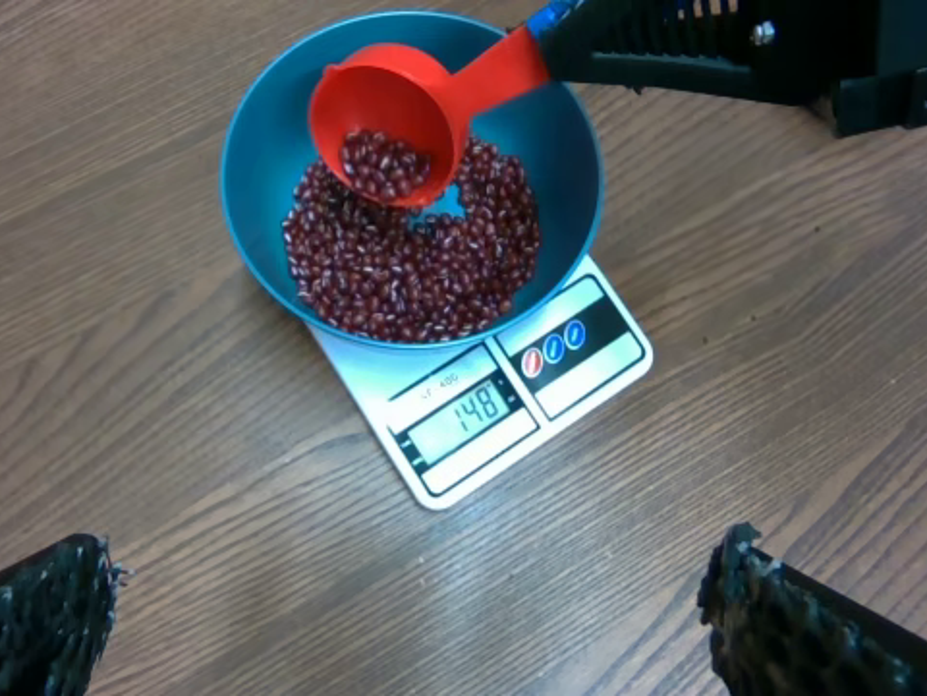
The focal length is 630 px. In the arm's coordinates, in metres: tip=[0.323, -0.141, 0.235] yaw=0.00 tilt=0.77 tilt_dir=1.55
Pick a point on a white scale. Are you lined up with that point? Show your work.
White scale: pixel (464, 406)
Going straight down, the gripper lands at: (404, 560)
Offset right in the image ≈ 0.030 m
Offset up in the image ≈ 0.077 m
Image right, in the arm's axes = (cos(yaw), sin(yaw)) = (cos(0.00), sin(0.00)) = (1.000, 0.000)
Image up, in the arm's axes = (-sin(yaw), cos(yaw)) = (0.000, 1.000)
Move = offset right × image right + offset up × image up = 0.030 × (1.000, 0.000) + 0.077 × (0.000, 1.000) = (0.030, 0.077) m
Goal = tip + move = (0.323, -0.141) + (0.030, 0.077) = (0.353, -0.064) m
Length of the move = √(0.030² + 0.077²) = 0.083 m
Lined up (within 0.02 m)? 0.083 ≥ 0.02, so no
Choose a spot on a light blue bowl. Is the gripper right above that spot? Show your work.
Light blue bowl: pixel (537, 126)
Going straight down, the gripper lands at: (404, 560)
Offset right in the image ≈ 0.063 m
Offset up in the image ≈ 0.208 m
Image right, in the arm's axes = (cos(yaw), sin(yaw)) = (cos(0.00), sin(0.00)) = (1.000, 0.000)
Image up, in the arm's axes = (-sin(yaw), cos(yaw)) = (0.000, 1.000)
Move = offset right × image right + offset up × image up = 0.063 × (1.000, 0.000) + 0.208 × (0.000, 1.000) = (0.063, 0.208) m
Goal = tip + move = (0.323, -0.141) + (0.063, 0.208) = (0.386, 0.067) m
Length of the move = √(0.063² + 0.208²) = 0.217 m
Lined up (within 0.02 m)? 0.217 ≥ 0.02, so no
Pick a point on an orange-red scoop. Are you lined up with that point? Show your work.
Orange-red scoop: pixel (391, 93)
Going straight down, the gripper lands at: (404, 560)
Offset right in the image ≈ -0.009 m
Offset up in the image ≈ 0.169 m
Image right, in the arm's axes = (cos(yaw), sin(yaw)) = (cos(0.00), sin(0.00)) = (1.000, 0.000)
Image up, in the arm's axes = (-sin(yaw), cos(yaw)) = (0.000, 1.000)
Move = offset right × image right + offset up × image up = -0.009 × (1.000, 0.000) + 0.169 × (0.000, 1.000) = (-0.009, 0.169) m
Goal = tip + move = (0.323, -0.141) + (-0.009, 0.169) = (0.314, 0.028) m
Length of the move = √((-0.009)² + 0.169²) = 0.169 m
Lined up (within 0.02 m)? 0.169 ≥ 0.02, so no
